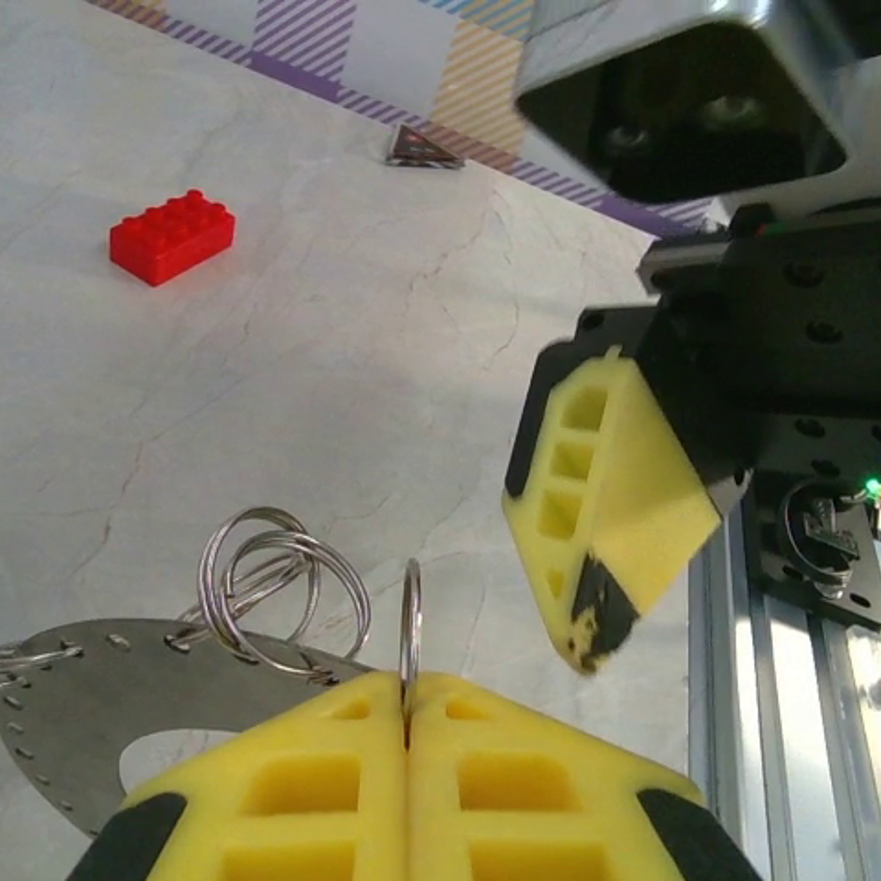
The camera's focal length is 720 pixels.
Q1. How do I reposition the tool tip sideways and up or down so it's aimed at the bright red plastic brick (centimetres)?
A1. left by 11.6 and up by 0.6

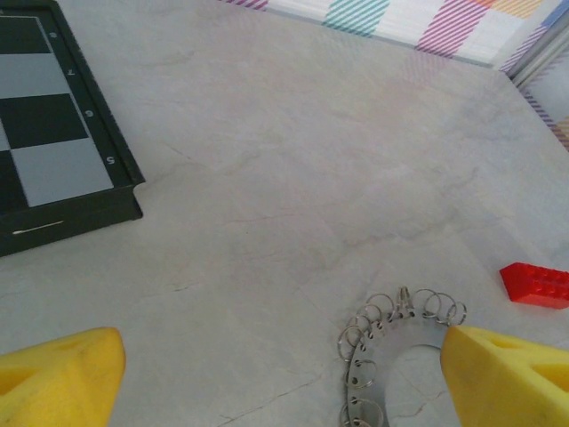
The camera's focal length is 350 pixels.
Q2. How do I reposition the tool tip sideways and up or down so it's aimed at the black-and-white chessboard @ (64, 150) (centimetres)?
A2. left by 12.4 and up by 1.8

